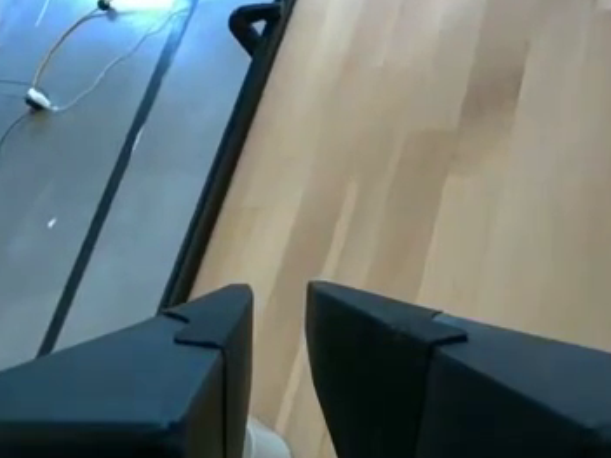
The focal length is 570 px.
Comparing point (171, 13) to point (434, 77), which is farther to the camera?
point (171, 13)

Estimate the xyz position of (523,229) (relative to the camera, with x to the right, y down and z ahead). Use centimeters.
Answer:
(17.6, 0.0, 49.5)

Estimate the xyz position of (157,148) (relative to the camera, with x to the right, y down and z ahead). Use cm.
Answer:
(-47.9, -25.8, 176.6)

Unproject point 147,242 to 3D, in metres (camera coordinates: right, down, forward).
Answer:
(-0.471, 0.041, 1.624)

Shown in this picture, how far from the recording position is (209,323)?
0.081 metres

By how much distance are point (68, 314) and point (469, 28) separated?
56.26 inches

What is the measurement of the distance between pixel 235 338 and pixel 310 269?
0.483 m

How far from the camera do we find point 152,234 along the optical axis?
5.348 ft

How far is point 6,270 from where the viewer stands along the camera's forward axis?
71.79 inches

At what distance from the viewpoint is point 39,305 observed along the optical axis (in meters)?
1.687

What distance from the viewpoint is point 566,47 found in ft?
1.802

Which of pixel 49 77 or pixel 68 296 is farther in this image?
pixel 49 77

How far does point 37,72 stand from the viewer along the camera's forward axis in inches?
88.39

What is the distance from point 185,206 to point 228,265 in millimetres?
1060

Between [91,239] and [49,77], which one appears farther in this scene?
[49,77]

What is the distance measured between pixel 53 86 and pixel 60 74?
60 mm

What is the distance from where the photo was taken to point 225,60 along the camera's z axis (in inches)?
70.85

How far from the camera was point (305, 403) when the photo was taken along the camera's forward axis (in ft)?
1.657

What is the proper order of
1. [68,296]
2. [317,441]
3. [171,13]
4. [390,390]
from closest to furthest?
[390,390]
[317,441]
[68,296]
[171,13]

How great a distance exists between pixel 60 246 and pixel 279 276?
4.686 ft

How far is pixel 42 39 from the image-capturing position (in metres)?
2.330

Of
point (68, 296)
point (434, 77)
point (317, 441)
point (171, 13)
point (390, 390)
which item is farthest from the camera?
point (171, 13)

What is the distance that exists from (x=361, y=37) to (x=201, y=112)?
3.829 ft
